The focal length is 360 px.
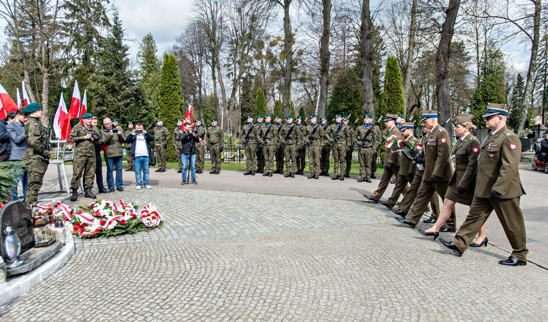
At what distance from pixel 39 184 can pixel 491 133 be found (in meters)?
8.70

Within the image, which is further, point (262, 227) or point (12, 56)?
point (12, 56)

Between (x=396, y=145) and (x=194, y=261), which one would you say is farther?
(x=396, y=145)

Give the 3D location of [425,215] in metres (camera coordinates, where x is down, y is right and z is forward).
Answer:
(1.17, 3.26, 7.72)

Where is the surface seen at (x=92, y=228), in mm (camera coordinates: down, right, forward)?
(1111, -3002, 5911)

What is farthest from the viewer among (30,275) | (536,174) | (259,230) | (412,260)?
(536,174)

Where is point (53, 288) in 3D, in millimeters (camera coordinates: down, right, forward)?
(1436, -2484, 4018)

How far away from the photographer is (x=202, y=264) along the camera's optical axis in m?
4.67

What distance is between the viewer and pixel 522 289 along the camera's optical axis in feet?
13.2

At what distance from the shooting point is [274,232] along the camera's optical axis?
6.20 metres

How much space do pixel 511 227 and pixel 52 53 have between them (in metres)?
28.8

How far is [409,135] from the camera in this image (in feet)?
25.0

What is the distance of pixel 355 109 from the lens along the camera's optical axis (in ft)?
104

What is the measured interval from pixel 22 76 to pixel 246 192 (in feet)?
123

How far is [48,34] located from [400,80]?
23.1 metres

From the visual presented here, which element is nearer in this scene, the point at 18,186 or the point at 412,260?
the point at 412,260

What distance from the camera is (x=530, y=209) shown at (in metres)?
8.00

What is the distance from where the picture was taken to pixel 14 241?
13.4 ft

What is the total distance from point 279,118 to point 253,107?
137 ft

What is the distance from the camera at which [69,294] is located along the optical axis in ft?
12.7

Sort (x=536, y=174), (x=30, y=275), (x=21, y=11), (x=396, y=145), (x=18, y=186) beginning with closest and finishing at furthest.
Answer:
1. (x=30, y=275)
2. (x=396, y=145)
3. (x=18, y=186)
4. (x=536, y=174)
5. (x=21, y=11)

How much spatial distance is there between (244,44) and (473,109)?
84.6 ft

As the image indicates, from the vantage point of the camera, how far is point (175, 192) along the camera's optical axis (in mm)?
10081
